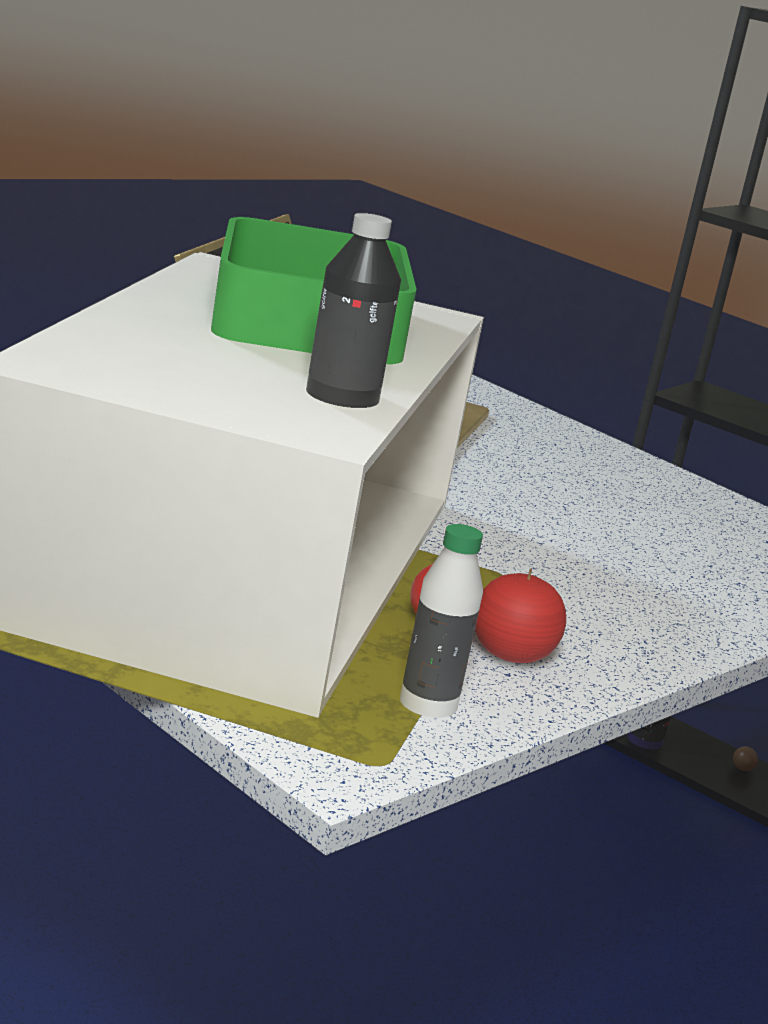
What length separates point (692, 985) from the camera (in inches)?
86.04

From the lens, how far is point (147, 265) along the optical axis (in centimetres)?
535.7

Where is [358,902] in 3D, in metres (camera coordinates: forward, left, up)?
(2.229, 0.036, -0.555)

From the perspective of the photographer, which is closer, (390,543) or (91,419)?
(91,419)

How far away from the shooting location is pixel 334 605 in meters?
1.203

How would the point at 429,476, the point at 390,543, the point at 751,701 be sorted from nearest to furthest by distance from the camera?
1. the point at 390,543
2. the point at 429,476
3. the point at 751,701

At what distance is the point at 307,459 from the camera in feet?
3.835

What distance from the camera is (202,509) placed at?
3.945 feet

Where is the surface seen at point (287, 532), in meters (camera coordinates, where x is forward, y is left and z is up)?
(1.192, 0.073, -0.016)

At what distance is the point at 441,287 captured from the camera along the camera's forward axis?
581.0 cm

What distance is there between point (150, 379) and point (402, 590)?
35.8cm

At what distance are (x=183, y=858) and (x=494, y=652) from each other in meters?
1.031

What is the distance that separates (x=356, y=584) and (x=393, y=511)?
0.202 m

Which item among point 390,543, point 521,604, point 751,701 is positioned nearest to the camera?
point 521,604

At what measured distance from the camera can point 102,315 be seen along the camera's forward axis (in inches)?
55.25

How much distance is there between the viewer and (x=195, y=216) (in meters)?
6.202

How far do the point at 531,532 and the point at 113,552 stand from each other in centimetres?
59.0

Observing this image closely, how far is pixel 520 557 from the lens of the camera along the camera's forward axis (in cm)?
162.0

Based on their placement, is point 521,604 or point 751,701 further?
point 751,701

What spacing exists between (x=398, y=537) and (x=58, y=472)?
45.4 cm

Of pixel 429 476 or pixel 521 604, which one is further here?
pixel 429 476

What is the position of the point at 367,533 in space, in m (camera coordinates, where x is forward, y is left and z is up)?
(1.578, 0.017, -0.022)

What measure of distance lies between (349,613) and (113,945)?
2.852ft
